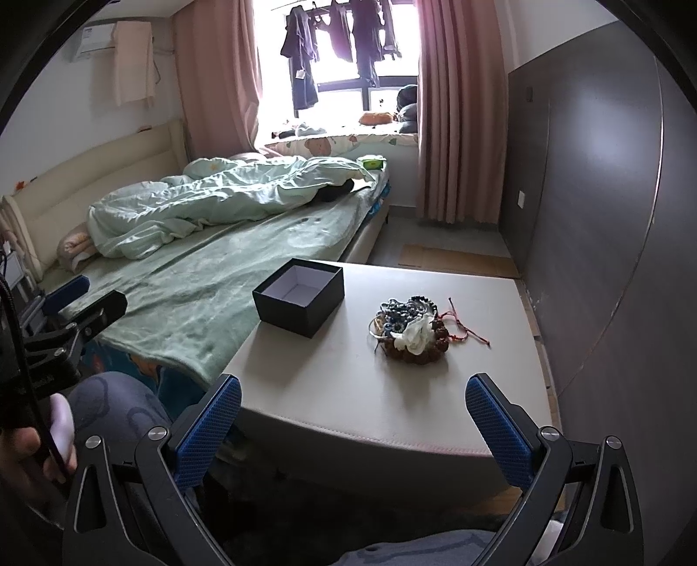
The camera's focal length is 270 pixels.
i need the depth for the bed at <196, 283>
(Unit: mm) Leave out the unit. 544
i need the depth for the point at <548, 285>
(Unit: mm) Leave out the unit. 880
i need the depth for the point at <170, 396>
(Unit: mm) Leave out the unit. 362
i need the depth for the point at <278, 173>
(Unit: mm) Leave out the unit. 1274
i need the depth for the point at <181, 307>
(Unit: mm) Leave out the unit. 482
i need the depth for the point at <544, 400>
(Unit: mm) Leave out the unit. 256
